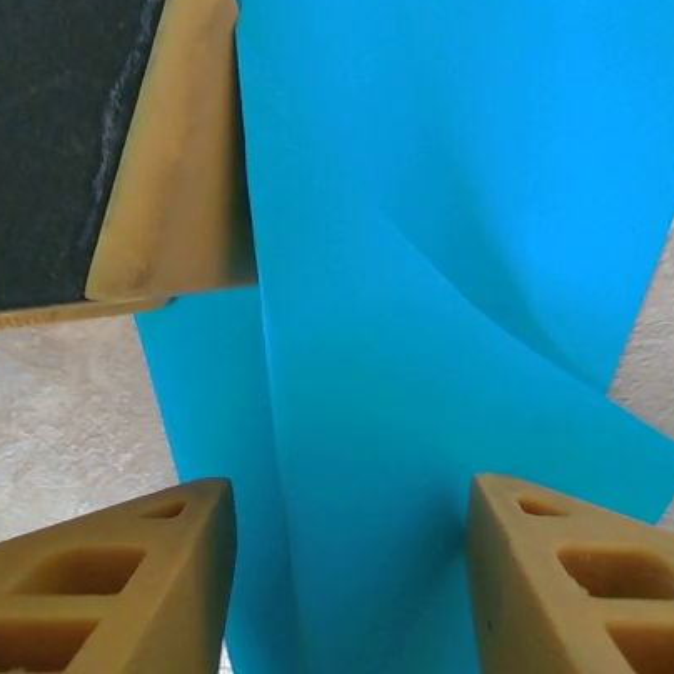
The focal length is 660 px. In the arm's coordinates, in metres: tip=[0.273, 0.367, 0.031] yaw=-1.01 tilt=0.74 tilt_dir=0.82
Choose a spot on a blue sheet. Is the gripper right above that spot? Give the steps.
Blue sheet: pixel (487, 57)
Spot straight below the gripper: (352, 506)
Error right in the picture ≈ 0.022 m
Error up in the picture ≈ 0.074 m
Picture right, in the arm's axes = (cos(yaw), sin(yaw)) = (cos(-1.01), sin(-1.01)) = (0.532, -0.847)
Picture up, in the arm's axes = (-sin(yaw), cos(yaw)) = (0.847, 0.532)
Move = error right · picture right + error up · picture up = 0.022 · (0.532, -0.847) + 0.074 · (0.847, 0.532) = (0.074, 0.021) m
Target = tip + move = (0.273, 0.367) + (0.074, 0.021) = (0.347, 0.388) m
Length of the move = √(0.074² + 0.021²) = 0.077 m
Lined up (within 0.02 m)? 0.077 ≥ 0.02, so no
